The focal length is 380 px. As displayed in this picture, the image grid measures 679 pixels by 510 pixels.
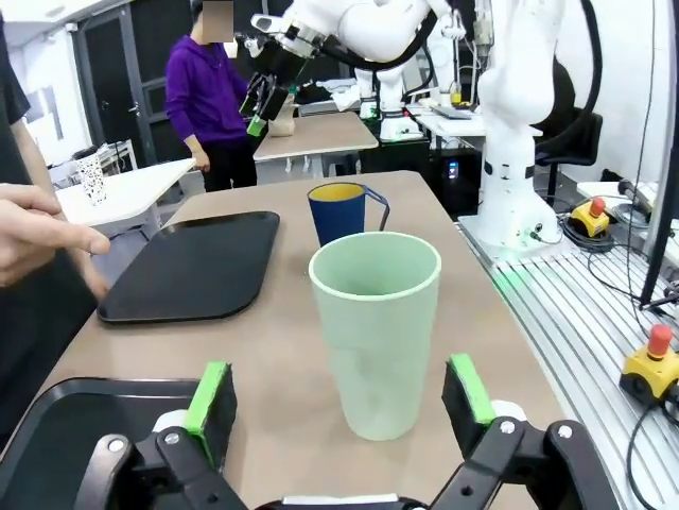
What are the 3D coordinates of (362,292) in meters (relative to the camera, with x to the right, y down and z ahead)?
(0.019, 0.025, 0.308)

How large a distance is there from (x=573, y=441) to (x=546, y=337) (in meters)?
0.580

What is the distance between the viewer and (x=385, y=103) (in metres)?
1.819

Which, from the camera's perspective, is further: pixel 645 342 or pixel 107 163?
pixel 107 163

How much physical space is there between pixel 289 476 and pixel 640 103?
313.4 cm

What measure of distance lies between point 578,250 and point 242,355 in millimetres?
785

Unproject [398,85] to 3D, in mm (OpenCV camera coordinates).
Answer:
(303, -887, 1789)

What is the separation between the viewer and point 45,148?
10.436 feet

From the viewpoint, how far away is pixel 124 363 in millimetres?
413

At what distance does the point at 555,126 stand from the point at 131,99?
495.6cm

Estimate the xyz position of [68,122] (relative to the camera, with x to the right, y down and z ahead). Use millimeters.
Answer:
(-3833, -1968, 4255)

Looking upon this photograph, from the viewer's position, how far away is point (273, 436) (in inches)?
12.54

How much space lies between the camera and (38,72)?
3775 millimetres

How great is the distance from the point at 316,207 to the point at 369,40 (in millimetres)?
298

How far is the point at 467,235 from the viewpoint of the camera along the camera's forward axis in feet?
2.917

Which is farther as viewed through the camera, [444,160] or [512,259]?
[444,160]

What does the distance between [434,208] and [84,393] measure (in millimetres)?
661

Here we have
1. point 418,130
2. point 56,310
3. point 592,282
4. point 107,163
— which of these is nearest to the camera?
point 56,310

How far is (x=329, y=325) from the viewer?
24.9 centimetres

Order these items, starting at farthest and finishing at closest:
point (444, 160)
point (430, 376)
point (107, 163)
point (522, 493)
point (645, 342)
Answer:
point (107, 163) → point (444, 160) → point (645, 342) → point (430, 376) → point (522, 493)

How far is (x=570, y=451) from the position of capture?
7.8 cm

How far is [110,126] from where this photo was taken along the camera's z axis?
4.489m

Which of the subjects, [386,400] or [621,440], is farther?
[621,440]
